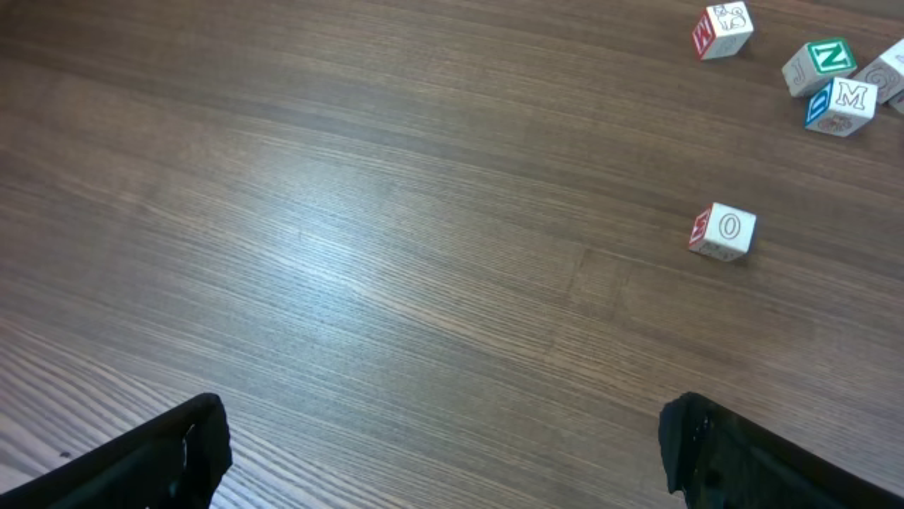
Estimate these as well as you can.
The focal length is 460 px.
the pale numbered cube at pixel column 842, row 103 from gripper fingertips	42.7 centimeters
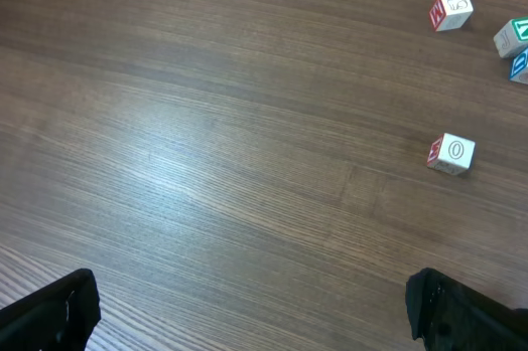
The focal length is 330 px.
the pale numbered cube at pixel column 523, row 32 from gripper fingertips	43.1 centimeters
